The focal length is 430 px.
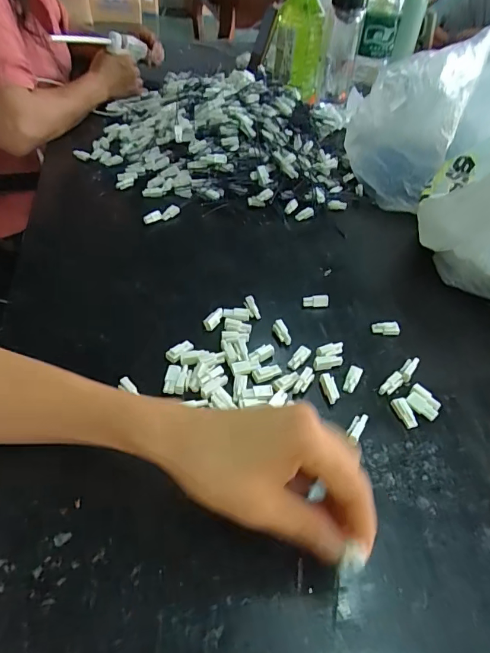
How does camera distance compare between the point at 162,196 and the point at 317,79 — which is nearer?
the point at 162,196

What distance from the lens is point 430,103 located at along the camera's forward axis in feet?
1.709

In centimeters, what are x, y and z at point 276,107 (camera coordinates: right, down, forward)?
(4.7, -32.4, 63.1)

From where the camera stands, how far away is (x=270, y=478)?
226 millimetres

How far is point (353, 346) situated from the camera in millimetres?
404

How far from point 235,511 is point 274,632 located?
7.9cm

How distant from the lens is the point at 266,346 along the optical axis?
1.269 ft

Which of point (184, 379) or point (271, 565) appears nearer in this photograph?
point (271, 565)

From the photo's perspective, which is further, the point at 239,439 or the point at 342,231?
the point at 342,231

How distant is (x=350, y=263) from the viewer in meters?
0.507

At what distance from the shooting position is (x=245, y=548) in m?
0.275

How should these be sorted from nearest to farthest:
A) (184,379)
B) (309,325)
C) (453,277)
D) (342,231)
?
(184,379) → (309,325) → (453,277) → (342,231)

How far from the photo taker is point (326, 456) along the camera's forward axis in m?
0.226

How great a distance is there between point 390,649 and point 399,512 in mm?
79

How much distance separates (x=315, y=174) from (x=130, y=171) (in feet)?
0.873

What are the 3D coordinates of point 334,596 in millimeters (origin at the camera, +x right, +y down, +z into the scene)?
(53, 159, 260)

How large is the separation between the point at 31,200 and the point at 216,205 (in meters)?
0.530

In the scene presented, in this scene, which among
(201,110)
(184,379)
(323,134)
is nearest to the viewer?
(184,379)

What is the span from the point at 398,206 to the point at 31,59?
2.342 ft

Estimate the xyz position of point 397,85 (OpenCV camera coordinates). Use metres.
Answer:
(0.243, -0.384, 0.679)

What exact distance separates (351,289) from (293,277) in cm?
6.4

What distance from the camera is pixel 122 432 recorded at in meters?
0.248

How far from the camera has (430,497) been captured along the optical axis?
30.8 cm
